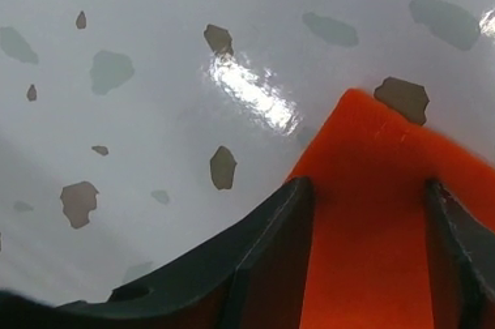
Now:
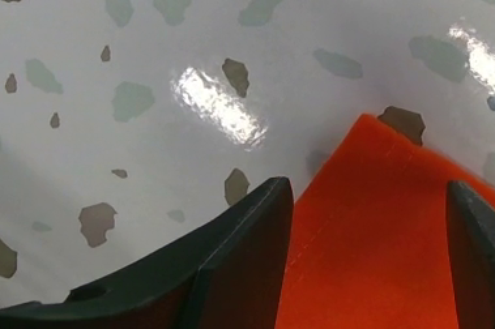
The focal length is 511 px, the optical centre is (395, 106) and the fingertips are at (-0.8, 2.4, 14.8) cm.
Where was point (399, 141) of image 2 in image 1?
[390, 120]
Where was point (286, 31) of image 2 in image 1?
out of view
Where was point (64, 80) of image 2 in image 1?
[40, 49]
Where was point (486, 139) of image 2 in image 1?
out of view
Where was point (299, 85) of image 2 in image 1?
[288, 54]
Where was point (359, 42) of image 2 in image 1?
[354, 4]
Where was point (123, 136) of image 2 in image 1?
[102, 109]
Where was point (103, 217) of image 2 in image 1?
[85, 197]
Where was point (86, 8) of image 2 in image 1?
out of view
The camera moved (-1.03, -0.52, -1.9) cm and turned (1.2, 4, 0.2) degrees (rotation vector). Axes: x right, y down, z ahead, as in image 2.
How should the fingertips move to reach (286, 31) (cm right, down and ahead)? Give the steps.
In image 1: out of view, so can't triangulate
Estimated depth ≈ 16.0 cm
Right of the camera = (x - centre x) × depth / focal length = (286 - 395) × 16.0 / 511 = -3.4 cm
Down from the camera = (y - centre y) × depth / focal length = (31 - 106) × 16.0 / 511 = -2.3 cm
From the fingertips = (right, down, depth) - fingertips = (-3.4, -2.3, 16.0) - (-0.8, 2.4, 14.8) = (-2.6, -4.7, 1.2) cm
Between the fingers? no
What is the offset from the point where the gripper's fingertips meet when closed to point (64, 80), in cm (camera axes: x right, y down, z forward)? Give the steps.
In image 1: (40, 49)
Lens distortion: small
Without the rotation = (40, 49) rotated by (-1.2, -4, -0.2) degrees = (-15, 58)
Parallax in x = -15 - 64 = -79 px
Pixels from centre = -15 - 395 = -410 px
Depth = (focal length × move right - pixels from centre × move ahead) / parallax = (511 × (-1.03) - (-410) × (-1.9)) / (-79) = (-526.33 - 779) / (-79) = -1305.33 / (-79) = 16.5 cm
Right of the camera = (x - centre x) × depth / focal length = (64 - 395) × 16.5 / 511 = -10.7 cm
Down from the camera = (y - centre y) × depth / focal length = (80 - 106) × 16.5 / 511 = -0.8 cm
From the fingertips = (right, down, depth) - fingertips = (-10.7, -0.8, 16.5) - (-0.8, 2.4, 14.8) = (-9.9, -3.2, 1.7) cm
Between the fingers? no
